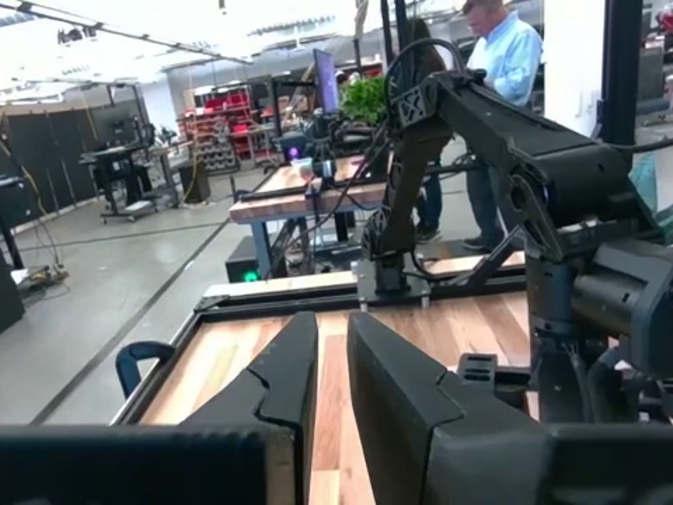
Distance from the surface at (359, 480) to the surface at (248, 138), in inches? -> 200.3 in
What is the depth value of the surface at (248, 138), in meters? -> 5.194 m
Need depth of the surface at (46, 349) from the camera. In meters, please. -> 2.656 m
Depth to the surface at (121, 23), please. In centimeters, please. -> 455.7 cm
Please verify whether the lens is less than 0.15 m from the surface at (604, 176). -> no
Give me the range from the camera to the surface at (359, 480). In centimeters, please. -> 46.3 cm
